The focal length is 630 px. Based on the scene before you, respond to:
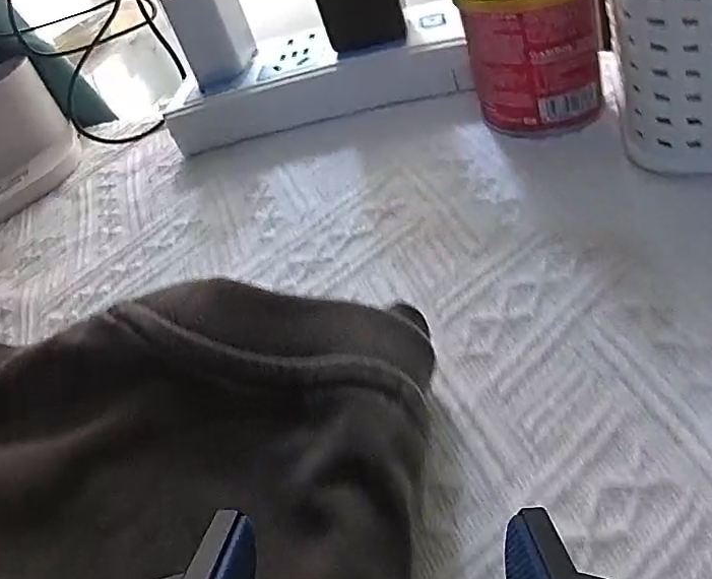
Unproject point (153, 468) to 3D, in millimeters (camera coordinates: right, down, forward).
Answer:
(-54, 46, 154)

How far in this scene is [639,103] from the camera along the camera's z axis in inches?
7.57

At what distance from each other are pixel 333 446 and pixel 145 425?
0.059 metres

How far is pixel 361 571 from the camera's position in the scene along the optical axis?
0.115 meters

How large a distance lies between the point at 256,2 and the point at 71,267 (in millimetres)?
1593

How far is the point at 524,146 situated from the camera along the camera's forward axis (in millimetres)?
238

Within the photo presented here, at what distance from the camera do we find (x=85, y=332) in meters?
0.168

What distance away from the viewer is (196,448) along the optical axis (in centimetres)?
15.2

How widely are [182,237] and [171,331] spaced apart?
0.114 metres

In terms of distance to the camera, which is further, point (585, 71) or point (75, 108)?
point (75, 108)

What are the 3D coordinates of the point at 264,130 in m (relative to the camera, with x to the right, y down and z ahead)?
(-0.046, -0.081, 0.308)

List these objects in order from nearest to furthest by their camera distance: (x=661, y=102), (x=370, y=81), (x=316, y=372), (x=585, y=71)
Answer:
(x=316, y=372)
(x=661, y=102)
(x=585, y=71)
(x=370, y=81)

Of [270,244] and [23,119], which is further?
[23,119]

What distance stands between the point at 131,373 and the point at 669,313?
0.495 feet

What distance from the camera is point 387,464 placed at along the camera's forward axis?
0.414 feet

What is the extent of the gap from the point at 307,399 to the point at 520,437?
0.054 m

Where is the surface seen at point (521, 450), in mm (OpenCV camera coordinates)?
(41, 39, 146)

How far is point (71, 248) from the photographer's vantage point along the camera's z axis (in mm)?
292

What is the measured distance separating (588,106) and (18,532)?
25.3 centimetres

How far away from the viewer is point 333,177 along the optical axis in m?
0.261

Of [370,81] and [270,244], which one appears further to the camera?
[370,81]

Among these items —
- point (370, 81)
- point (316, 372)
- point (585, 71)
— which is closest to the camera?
point (316, 372)

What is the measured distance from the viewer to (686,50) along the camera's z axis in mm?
168
